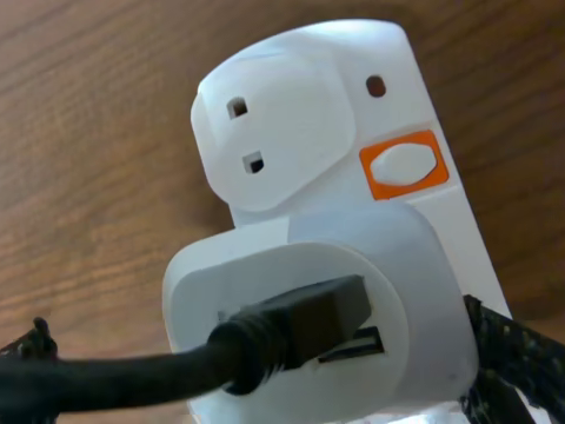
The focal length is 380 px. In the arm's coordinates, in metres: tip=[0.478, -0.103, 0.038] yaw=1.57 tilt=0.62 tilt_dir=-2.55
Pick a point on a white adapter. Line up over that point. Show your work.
White adapter: at (298, 271)
Spot straight below the gripper: (284, 315)
Gap right in the picture ≈ 0.018 m
Gap up in the picture ≈ 0.021 m
Picture right, in the arm's axes = (cos(yaw), sin(yaw)) = (cos(1.57), sin(1.57)) = (0.001, 1.000)
Picture up, in the arm's axes = (-sin(yaw), cos(yaw)) = (-1.000, 0.001)
Move = gap right × picture right + gap up × picture up = 0.018 × (0.001, 1.000) + 0.021 × (-1.000, 0.001) = (-0.021, 0.018) m
New position = tip + move = (0.478, -0.103) + (-0.021, 0.018) = (0.457, -0.085) m
Distance to move = √((-0.021)² + 0.018²) = 0.028 m
Lined up to begin with (within 0.02 m)? 0.028 ≥ 0.02, so no
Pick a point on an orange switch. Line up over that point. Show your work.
Orange switch: at (404, 165)
Spot straight below the gripper: (284, 315)
Gap right in the picture ≈ 0.040 m
Gap up in the picture ≈ 0.048 m
Picture right, in the arm's axes = (cos(yaw), sin(yaw)) = (cos(1.57), sin(1.57)) = (0.001, 1.000)
Picture up, in the arm's axes = (-sin(yaw), cos(yaw)) = (-1.000, 0.001)
Move = gap right × picture right + gap up × picture up = 0.040 × (0.001, 1.000) + 0.048 × (-1.000, 0.001) = (-0.048, 0.040) m
New position = tip + move = (0.478, -0.103) + (-0.048, 0.040) = (0.430, -0.063) m
Distance to move = √((-0.048)² + 0.040²) = 0.062 m
Lined up to begin with (within 0.02 m)? 0.062 ≥ 0.02, so no
